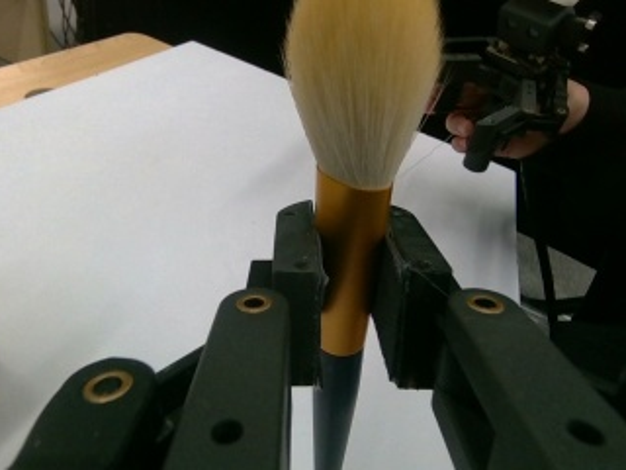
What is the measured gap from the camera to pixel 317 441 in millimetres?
140

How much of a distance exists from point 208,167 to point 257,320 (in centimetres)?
34.9

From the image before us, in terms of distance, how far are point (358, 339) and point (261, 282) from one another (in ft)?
0.12

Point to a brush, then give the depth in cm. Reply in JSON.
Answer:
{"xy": [353, 243], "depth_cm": 9.2}

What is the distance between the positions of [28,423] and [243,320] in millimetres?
199

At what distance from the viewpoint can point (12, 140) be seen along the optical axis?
352 millimetres

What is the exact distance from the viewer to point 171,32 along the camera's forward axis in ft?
4.05

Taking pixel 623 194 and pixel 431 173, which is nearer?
pixel 623 194

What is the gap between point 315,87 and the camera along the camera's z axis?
7.5 centimetres

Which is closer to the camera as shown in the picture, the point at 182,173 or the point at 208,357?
the point at 208,357

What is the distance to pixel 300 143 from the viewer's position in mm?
477

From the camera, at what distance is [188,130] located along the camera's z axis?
0.44 metres

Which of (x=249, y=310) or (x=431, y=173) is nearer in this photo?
(x=249, y=310)

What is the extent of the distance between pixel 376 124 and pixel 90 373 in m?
0.06

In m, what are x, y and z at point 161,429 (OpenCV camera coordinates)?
(-0.023, 0.029, 0.062)

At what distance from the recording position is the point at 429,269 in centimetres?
8.1

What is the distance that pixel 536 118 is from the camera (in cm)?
29.1

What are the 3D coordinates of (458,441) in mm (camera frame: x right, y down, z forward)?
(24, 34, 71)
